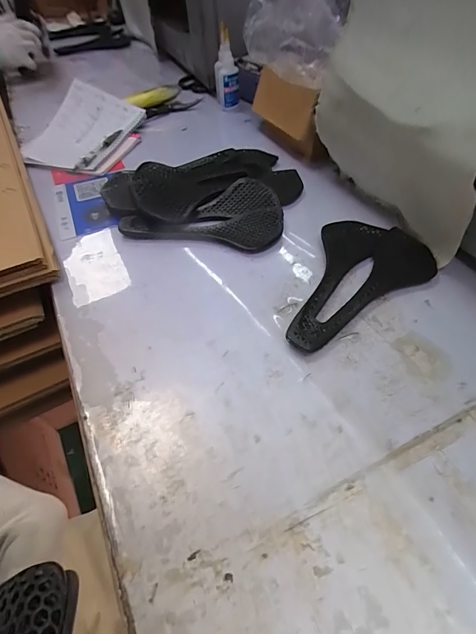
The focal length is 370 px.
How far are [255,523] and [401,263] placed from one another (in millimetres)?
331

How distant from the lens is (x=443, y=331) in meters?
0.391

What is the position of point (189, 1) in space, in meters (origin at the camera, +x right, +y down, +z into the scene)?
(-0.087, -0.566, 0.664)

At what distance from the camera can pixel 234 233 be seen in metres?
0.500

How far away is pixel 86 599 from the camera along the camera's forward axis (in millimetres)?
406

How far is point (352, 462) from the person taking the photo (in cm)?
30.9

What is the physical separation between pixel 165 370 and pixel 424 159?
0.339 meters

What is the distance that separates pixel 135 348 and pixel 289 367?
163mm

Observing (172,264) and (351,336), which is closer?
(351,336)

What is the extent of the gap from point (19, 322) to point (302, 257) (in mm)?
377

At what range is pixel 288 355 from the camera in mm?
379

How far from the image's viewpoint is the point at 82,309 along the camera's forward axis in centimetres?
44.0

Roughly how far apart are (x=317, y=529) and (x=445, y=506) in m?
0.101

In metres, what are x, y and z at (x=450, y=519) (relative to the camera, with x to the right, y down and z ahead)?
(0.160, 0.152, 0.278)

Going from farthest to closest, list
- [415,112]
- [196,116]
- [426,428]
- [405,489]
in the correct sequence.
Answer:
[196,116]
[415,112]
[426,428]
[405,489]

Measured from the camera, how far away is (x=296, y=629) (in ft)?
0.794

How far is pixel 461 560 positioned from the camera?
0.261 meters

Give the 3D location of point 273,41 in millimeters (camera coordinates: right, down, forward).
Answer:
(57, -443, 595)

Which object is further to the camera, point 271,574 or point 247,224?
point 247,224

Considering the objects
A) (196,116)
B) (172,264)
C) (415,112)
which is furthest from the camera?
(196,116)

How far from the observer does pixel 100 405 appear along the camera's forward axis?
1.162 ft

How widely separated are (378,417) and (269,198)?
331 mm

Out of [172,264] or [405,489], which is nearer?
[405,489]
